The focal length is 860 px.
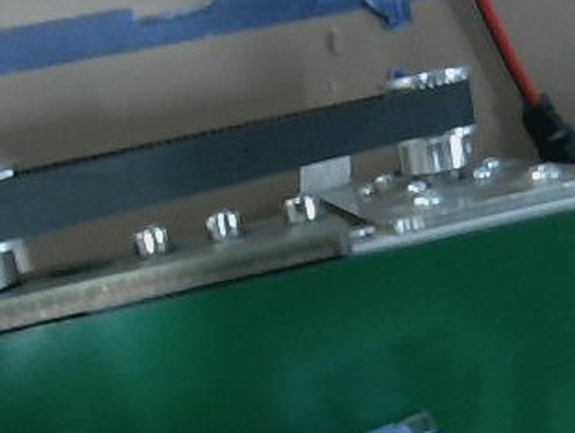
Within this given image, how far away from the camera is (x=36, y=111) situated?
0.213 m

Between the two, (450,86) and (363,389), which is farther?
(450,86)

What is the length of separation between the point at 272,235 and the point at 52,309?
0.136 ft

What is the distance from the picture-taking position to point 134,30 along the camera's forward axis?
0.705ft

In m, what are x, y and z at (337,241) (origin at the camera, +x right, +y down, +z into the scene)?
(0.009, 0.005, 0.158)

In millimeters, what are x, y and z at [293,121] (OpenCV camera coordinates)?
(1, -19, 173)

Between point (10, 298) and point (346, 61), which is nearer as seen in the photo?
point (10, 298)

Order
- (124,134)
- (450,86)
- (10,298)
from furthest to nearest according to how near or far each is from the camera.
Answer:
1. (124,134)
2. (450,86)
3. (10,298)

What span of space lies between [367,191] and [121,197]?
6.4 cm

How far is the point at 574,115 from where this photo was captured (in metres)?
0.238

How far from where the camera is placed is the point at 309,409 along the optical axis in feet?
0.525

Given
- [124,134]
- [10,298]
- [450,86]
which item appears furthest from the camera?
[124,134]

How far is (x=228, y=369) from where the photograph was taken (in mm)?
156

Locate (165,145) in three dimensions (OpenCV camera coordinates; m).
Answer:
(-0.023, -0.013, 0.162)

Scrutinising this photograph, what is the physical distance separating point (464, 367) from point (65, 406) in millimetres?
76

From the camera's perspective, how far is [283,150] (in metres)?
0.171

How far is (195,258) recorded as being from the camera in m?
0.154

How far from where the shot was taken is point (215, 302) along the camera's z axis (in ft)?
0.506

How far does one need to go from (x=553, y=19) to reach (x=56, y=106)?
131 millimetres

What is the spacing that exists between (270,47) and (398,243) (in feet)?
0.267

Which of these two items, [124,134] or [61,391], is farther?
[124,134]

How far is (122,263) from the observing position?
0.158 m

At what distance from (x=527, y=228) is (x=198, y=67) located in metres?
0.096
